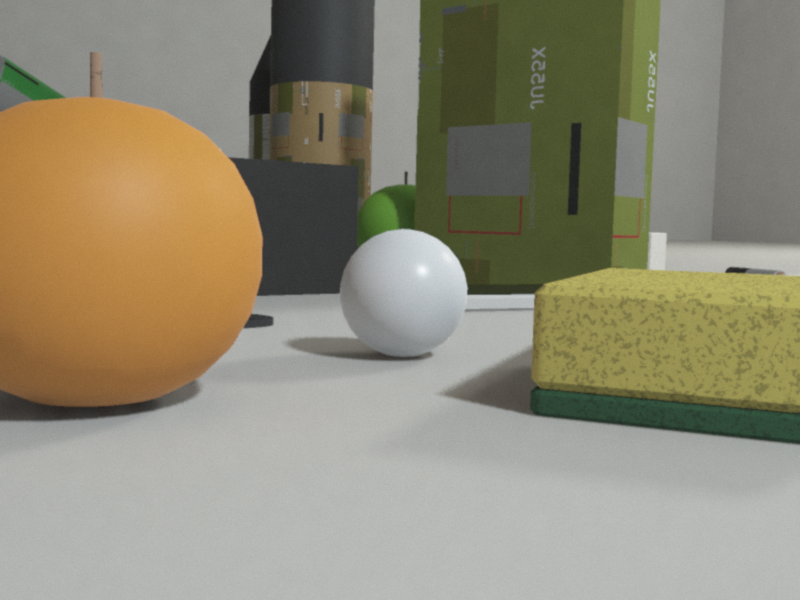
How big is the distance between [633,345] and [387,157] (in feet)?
11.431

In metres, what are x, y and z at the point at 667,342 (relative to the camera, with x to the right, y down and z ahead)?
(0.055, 0.009, 0.177)

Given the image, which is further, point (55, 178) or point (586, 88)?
point (586, 88)

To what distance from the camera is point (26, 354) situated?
0.161 meters

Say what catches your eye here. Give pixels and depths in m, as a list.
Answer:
- ball (403, 293): 0.249 m

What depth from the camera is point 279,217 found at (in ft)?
1.571

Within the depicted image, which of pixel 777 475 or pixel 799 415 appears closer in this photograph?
pixel 777 475

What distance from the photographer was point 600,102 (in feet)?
1.736

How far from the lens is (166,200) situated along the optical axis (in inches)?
6.44

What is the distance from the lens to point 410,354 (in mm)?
263

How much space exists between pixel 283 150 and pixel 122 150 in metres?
0.557

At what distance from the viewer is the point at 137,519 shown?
11.8 centimetres

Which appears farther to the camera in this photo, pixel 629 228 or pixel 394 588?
pixel 629 228

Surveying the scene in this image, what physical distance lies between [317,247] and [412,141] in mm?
3213

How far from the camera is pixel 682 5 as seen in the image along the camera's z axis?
4.043m

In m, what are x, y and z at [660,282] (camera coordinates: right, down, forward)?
(0.063, -0.004, 0.206)

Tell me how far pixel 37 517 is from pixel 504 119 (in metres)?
0.492

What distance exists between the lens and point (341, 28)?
69.6 centimetres
